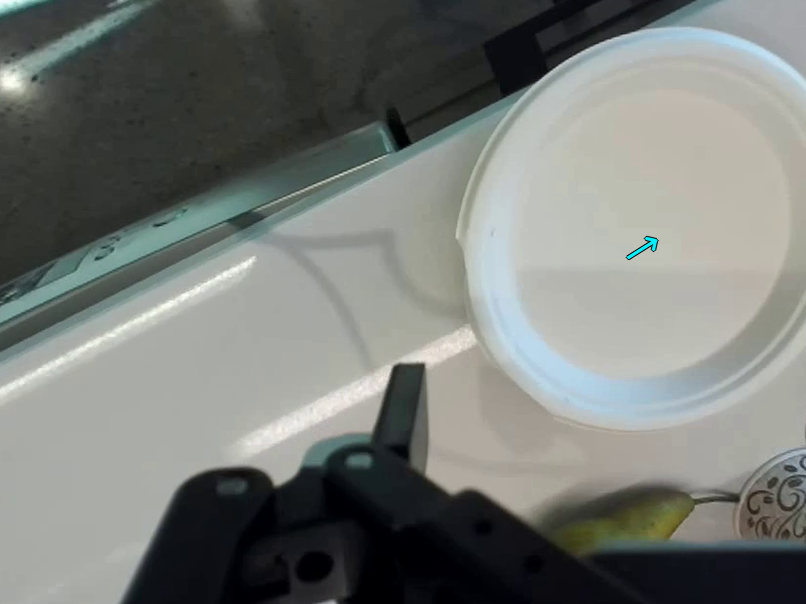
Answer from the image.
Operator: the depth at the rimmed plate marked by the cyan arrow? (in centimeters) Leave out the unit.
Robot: 40.1
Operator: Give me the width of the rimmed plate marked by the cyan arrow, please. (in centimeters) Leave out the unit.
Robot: 21.7
